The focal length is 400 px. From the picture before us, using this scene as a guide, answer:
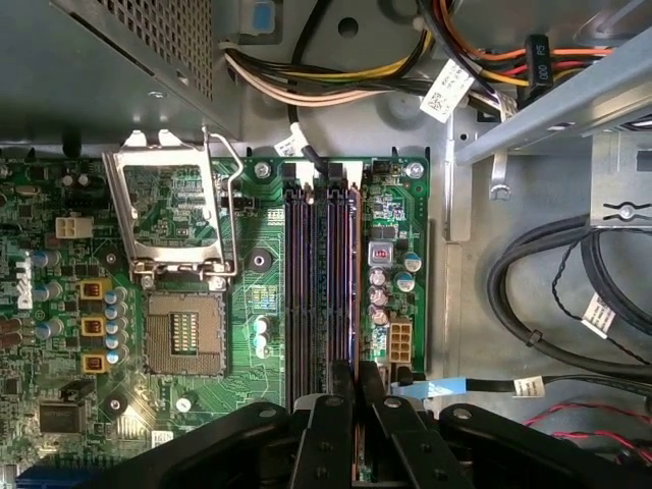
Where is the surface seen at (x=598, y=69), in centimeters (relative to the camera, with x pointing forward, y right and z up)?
(8.1, 5.6, 3.7)

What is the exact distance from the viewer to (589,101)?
0.288 feet

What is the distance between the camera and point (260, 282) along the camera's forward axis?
0.20 metres

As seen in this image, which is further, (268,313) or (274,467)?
(268,313)

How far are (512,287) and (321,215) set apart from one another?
0.351ft

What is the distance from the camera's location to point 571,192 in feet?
0.66

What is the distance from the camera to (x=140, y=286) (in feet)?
0.66

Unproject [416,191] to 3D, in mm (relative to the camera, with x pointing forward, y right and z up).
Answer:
(191, 43, 27)

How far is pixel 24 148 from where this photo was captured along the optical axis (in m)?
0.20

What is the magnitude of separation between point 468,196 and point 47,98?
0.572 feet

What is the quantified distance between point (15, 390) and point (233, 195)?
0.15 metres

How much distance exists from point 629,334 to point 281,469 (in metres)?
0.19

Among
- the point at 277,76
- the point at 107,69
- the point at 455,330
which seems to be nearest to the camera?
the point at 107,69

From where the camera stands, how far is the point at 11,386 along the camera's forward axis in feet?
0.68

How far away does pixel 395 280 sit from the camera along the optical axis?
0.617ft

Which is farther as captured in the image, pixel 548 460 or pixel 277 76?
pixel 277 76

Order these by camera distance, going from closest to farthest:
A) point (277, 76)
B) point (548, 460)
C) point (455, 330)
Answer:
point (548, 460), point (277, 76), point (455, 330)

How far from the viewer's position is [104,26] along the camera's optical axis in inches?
3.47

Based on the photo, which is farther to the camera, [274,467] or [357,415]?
[357,415]

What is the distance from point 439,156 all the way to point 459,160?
0.58 inches

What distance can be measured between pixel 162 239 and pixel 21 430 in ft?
0.42

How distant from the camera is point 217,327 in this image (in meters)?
0.20

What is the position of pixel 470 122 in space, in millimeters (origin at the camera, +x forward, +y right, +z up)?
(191, 69, 60)
